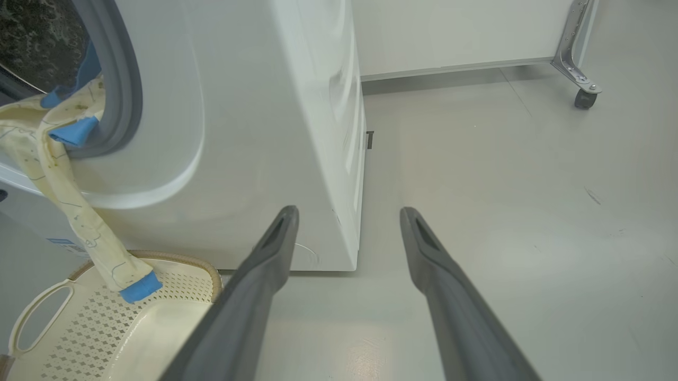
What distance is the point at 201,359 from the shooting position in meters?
0.053

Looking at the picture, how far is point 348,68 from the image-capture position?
0.443 metres

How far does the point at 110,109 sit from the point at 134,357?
433mm

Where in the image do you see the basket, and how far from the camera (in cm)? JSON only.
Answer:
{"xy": [64, 328], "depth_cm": 38.1}

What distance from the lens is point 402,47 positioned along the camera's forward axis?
2.540 ft

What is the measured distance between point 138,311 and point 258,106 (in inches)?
19.62

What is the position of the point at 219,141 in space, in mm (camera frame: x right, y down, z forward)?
(-112, -47, 249)

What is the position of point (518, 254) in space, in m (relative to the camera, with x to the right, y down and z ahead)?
(0.323, 0.113, 0.451)

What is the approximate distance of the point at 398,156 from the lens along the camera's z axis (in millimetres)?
681

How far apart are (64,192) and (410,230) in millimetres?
425

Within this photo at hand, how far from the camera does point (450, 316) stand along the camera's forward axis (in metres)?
0.063

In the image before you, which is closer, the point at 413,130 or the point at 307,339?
the point at 307,339

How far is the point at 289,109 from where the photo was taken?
0.218 metres

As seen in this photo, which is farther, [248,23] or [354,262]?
[354,262]

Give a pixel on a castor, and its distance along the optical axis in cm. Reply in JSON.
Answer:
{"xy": [583, 96], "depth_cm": 67.0}

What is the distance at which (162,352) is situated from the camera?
1.403ft

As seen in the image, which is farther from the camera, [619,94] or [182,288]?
[619,94]

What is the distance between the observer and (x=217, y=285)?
341 mm

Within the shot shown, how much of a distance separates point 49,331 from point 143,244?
0.578ft
